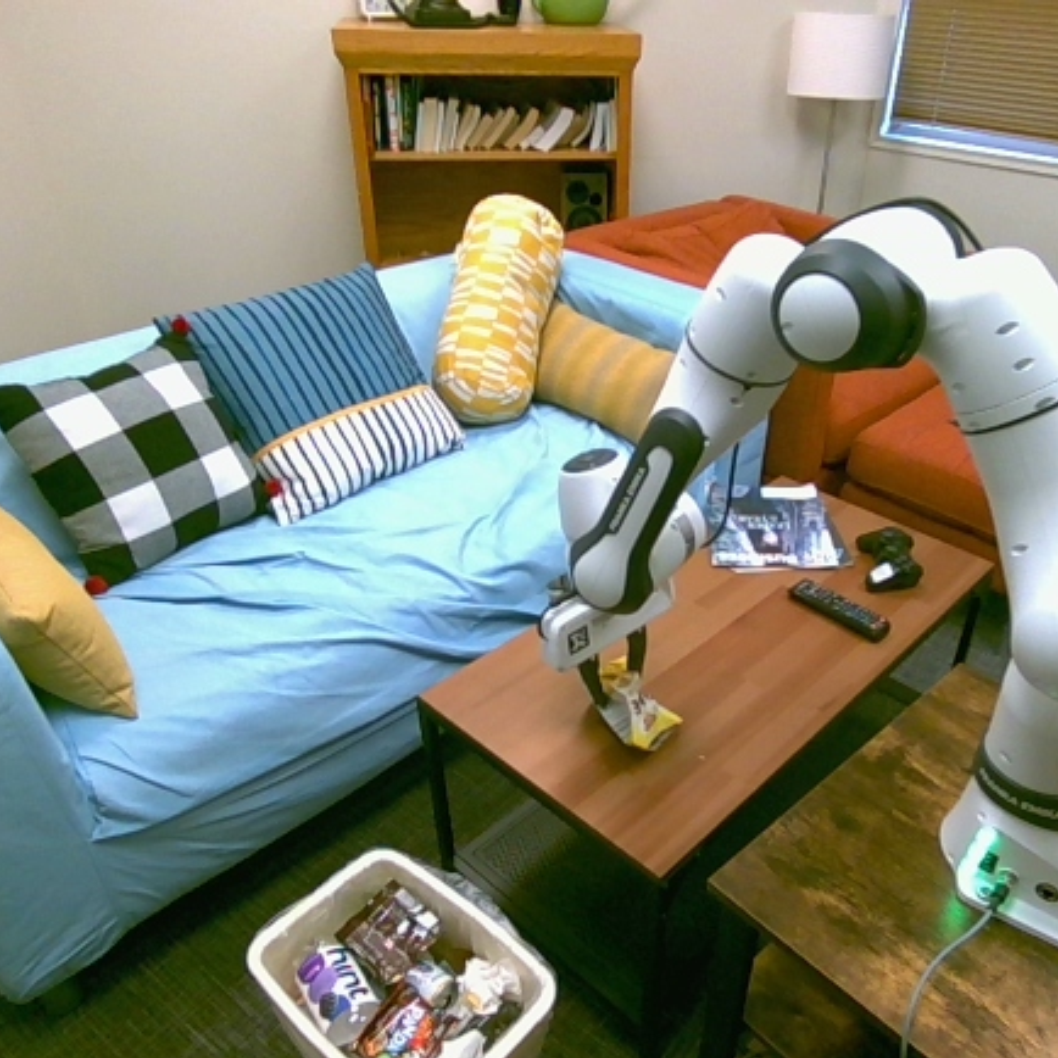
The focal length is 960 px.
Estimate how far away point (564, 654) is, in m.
1.176
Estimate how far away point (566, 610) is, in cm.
117.0
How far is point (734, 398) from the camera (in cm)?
90.4
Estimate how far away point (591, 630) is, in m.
1.192
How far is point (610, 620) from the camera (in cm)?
120.9
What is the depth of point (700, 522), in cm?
109.1
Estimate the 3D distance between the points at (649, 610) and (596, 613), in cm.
9.3
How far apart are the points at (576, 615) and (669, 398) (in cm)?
33.7
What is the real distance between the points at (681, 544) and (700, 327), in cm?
25.5
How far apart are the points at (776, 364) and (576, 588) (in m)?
0.406
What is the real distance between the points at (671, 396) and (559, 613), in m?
0.344
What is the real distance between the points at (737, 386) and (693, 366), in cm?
4.6
